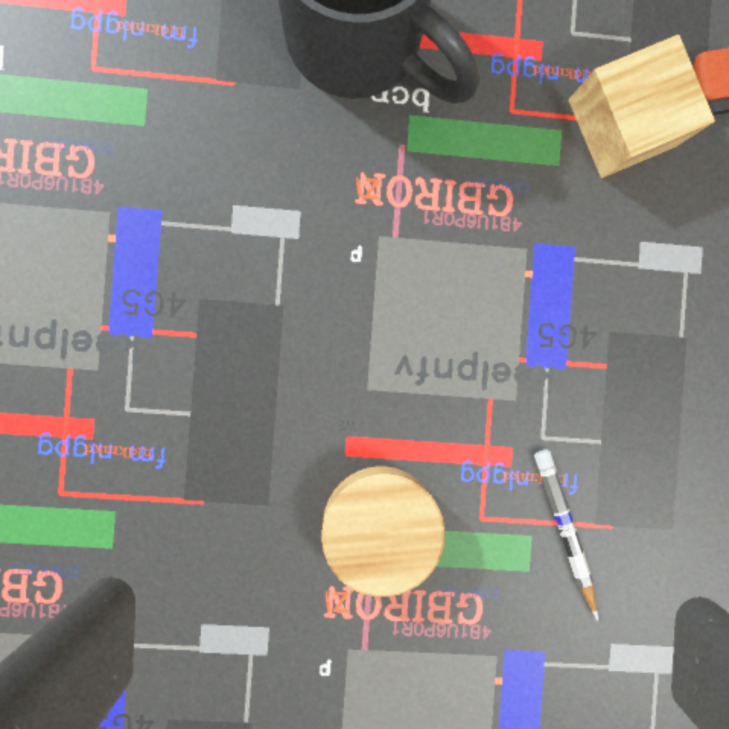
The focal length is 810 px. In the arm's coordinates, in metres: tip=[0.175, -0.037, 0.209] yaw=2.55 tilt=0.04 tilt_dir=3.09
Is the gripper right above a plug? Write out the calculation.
Plug: at (722, 79)
Going straight down, the gripper lands at: (369, 483)
Offset right in the image ≈ 0.170 m
Offset up in the image ≈ 0.207 m
Image right, in the arm's axes = (cos(yaw), sin(yaw)) = (cos(2.55), sin(2.55)) = (-0.830, 0.558)
Image up, in the arm's axes = (-sin(yaw), cos(yaw)) = (-0.558, -0.830)
Move = offset right * image right + offset up * image up = 0.170 * (-0.830, 0.558) + 0.207 * (-0.558, -0.830) = (-0.257, -0.077) m
Target = tip + move = (0.175, -0.037) + (-0.257, -0.077) = (-0.082, -0.114) m
Length of the move = sqrt((-0.257)^2 + (-0.077)^2) = 0.268 m
Lined up (within 0.02 m)? 0.268 >= 0.02, so no
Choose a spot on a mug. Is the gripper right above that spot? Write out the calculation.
Mug: at (375, 47)
Going straight down, the gripper lands at: (369, 483)
Offset right in the image ≈ -0.007 m
Offset up in the image ≈ 0.189 m
Image right, in the arm's axes = (cos(yaw), sin(yaw)) = (cos(2.55), sin(2.55)) = (-0.830, 0.558)
Image up, in the arm's axes = (-sin(yaw), cos(yaw)) = (-0.558, -0.830)
Move = offset right * image right + offset up * image up = -0.007 * (-0.830, 0.558) + 0.189 * (-0.558, -0.830) = (-0.100, -0.161) m
Target = tip + move = (0.175, -0.037) + (-0.100, -0.161) = (0.075, -0.198) m
Length of the move = sqrt((-0.100)^2 + (-0.161)^2) = 0.190 m
Lined up (within 0.02 m)? 0.190 >= 0.02, so no
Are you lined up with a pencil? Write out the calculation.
Pencil: at (566, 527)
Going straight down, the gripper lands at: (369, 483)
Offset right in the image ≈ 0.101 m
Offset up in the image ≈ -0.021 m
Image right, in the arm's axes = (cos(yaw), sin(yaw)) = (cos(2.55), sin(2.55)) = (-0.830, 0.558)
Image up, in the arm's axes = (-sin(yaw), cos(yaw)) = (-0.558, -0.830)
Move = offset right * image right + offset up * image up = 0.101 * (-0.830, 0.558) + (-0.021) * (-0.558, -0.830) = (-0.072, 0.074) m
Target = tip + move = (0.175, -0.037) + (-0.072, 0.074) = (0.103, 0.037) m
Length of the move = sqrt((-0.072)^2 + 0.074^2) = 0.103 m
Lined up (within 0.02 m)? 0.103 >= 0.02, so no
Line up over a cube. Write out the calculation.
Cube: at (639, 105)
Going straight down, the gripper lands at: (369, 483)
Offset right in the image ≈ 0.116 m
Offset up in the image ≈ 0.180 m
Image right, in the arm's axes = (cos(yaw), sin(yaw)) = (cos(2.55), sin(2.55)) = (-0.830, 0.558)
Image up, in the arm's axes = (-sin(yaw), cos(yaw)) = (-0.558, -0.830)
Move = offset right * image right + offset up * image up = 0.116 * (-0.830, 0.558) + 0.180 * (-0.558, -0.830) = (-0.197, -0.085) m
Target = tip + move = (0.175, -0.037) + (-0.197, -0.085) = (-0.022, -0.122) m
Length of the move = sqrt((-0.197)^2 + (-0.085)^2) = 0.215 m
Lined up to begin with (within 0.02 m)? 0.215 >= 0.02, so no
